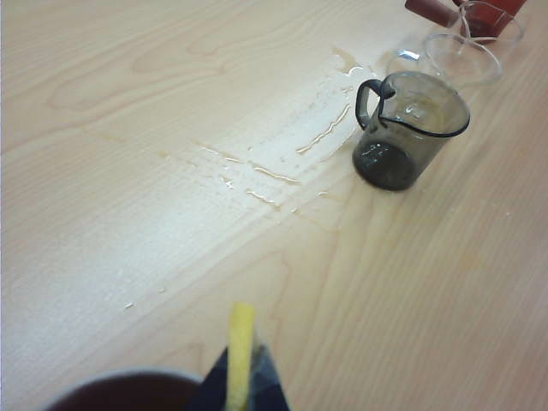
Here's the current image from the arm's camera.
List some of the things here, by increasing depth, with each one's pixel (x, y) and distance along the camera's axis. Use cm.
1. dark glass measuring cup: [416, 113], 26.6 cm
2. clear glass cup: [461, 62], 39.4 cm
3. clear glass cup: [490, 26], 41.0 cm

